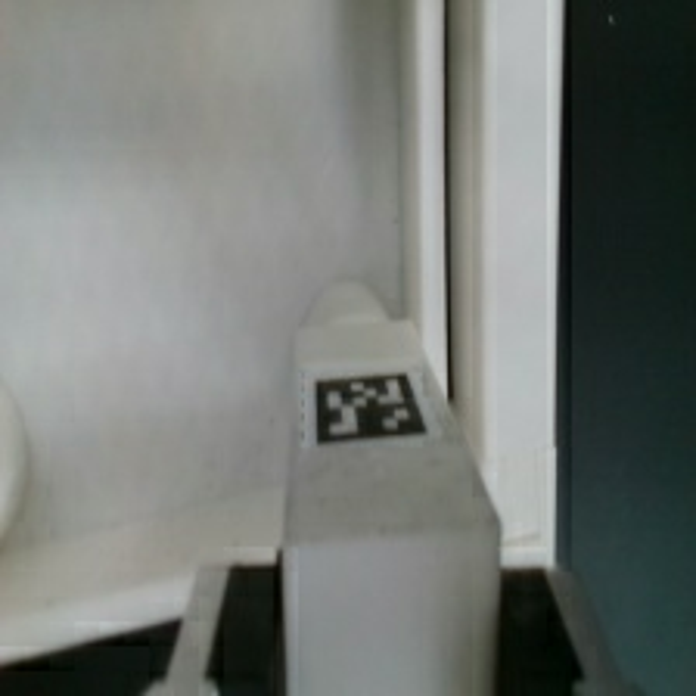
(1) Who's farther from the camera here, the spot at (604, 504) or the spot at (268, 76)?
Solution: The spot at (604, 504)
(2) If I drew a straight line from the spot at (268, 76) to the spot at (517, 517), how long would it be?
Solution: 10.0cm
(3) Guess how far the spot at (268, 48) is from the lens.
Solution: 13.9cm
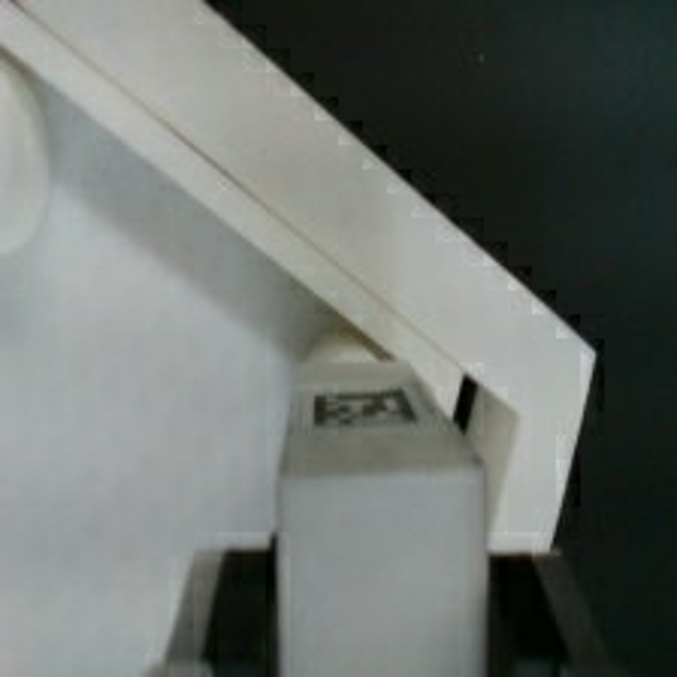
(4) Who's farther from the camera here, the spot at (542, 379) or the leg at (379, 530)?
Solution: The spot at (542, 379)
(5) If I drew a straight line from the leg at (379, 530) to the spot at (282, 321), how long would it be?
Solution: 9.4cm
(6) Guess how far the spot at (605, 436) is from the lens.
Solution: 18.1cm
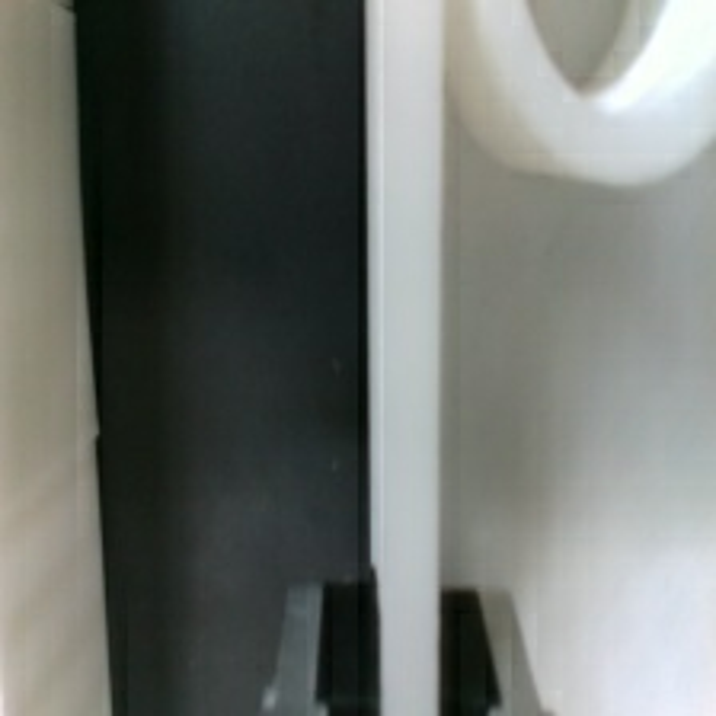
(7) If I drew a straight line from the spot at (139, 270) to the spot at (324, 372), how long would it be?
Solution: 4.1cm
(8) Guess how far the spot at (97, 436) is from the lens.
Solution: 11.3cm
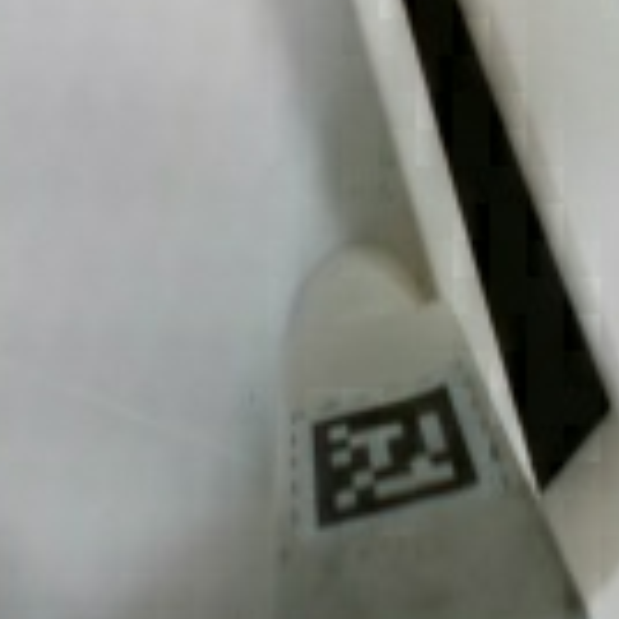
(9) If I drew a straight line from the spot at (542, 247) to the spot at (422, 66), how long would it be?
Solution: 3.4cm
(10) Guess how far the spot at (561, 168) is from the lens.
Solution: 12.3cm
